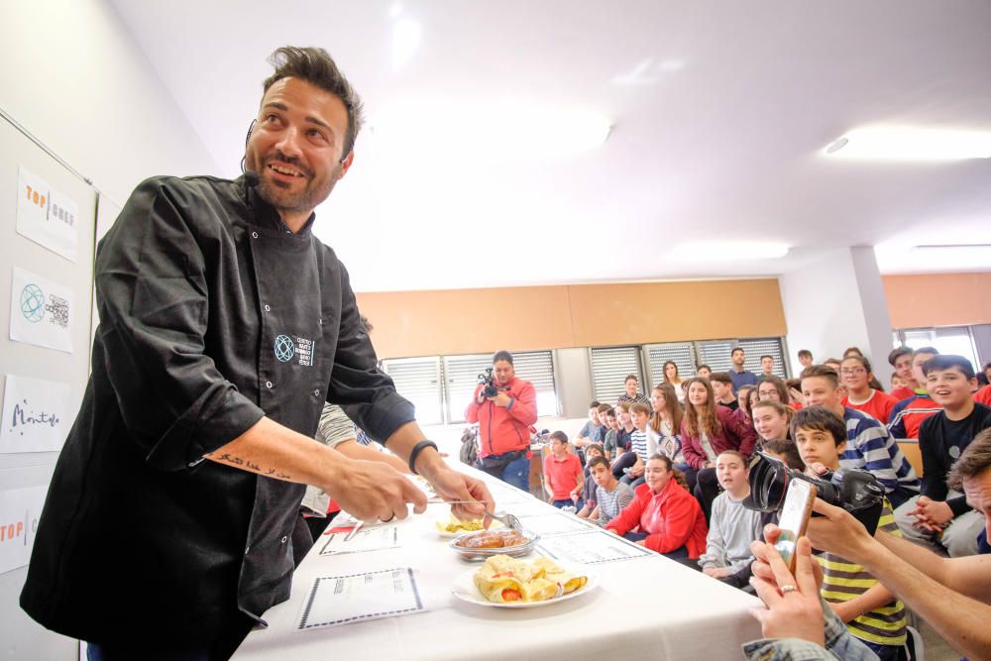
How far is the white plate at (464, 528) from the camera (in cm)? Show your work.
Edges: (436, 534), (497, 521)
Physical size ≈ 16.3 cm
Apparent size = sqrt((497 - 436)^2 + (534 - 521)^2) = 62 px
Focal length ≈ 520 px
Depth = focal length * physical size / apparent size = 520 * 16.3 / 62 = 136.7 cm
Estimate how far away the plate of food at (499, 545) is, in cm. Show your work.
Edges: (451, 548), (538, 538)
Physical size ≈ 18.5 cm
Apparent size = sqrt((538 - 451)^2 + (548 - 538)^2) = 88 px
Depth = focal length * physical size / apparent size = 520 * 18.5 / 88 = 109.3 cm
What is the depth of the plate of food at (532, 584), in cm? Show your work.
Edges: (459, 580), (595, 585)
Physical size ≈ 20.9 cm
Apparent size = sqrt((595 - 459)^2 + (585 - 580)^2) = 136 px
Depth = focal length * physical size / apparent size = 520 * 20.9 / 136 = 79.9 cm
